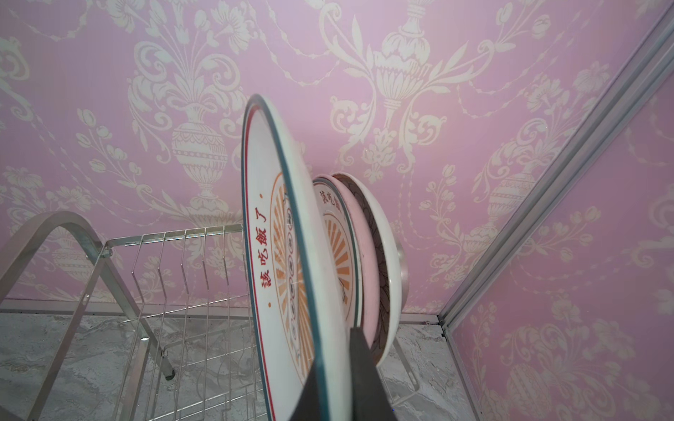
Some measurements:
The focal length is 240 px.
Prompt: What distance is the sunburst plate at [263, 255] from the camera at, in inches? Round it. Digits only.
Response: 9

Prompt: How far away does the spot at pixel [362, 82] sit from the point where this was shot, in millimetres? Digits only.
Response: 329

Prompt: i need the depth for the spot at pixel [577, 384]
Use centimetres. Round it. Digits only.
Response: 39

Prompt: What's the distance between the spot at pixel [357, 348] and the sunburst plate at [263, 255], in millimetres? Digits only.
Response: 161

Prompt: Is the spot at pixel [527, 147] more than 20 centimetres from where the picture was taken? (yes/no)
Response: Yes

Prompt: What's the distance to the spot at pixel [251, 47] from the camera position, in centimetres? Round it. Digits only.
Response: 30

